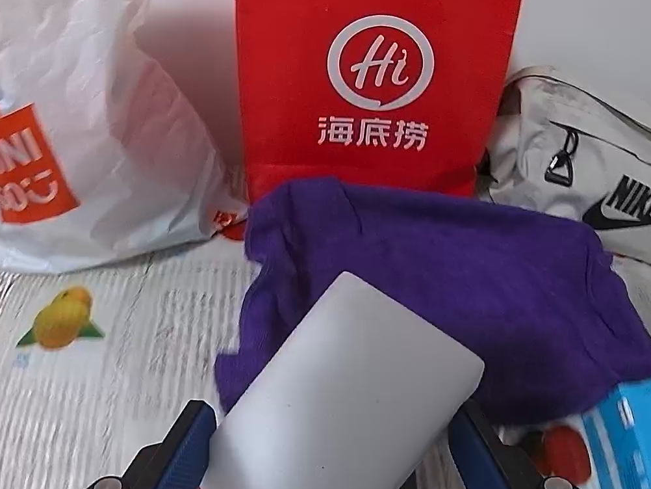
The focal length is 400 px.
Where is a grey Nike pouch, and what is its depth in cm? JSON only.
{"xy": [599, 184], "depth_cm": 34.4}
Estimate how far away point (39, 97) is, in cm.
16.9
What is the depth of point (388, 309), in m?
0.112
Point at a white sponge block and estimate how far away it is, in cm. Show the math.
Location: (345, 424)
Edges: (265, 365), (401, 486)
Size in the image = √((401 − 265)² + (486 − 365)²) = 182 px
Real size ≈ 5.1 cm
Depth = focal length × real size / size in the image = 400 × 5.1 / 182 = 11.2 cm
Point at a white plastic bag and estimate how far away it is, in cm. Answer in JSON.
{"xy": [47, 112], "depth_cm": 17.7}
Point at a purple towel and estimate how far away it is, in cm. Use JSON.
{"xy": [443, 301], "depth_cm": 32.1}
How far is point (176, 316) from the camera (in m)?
0.296
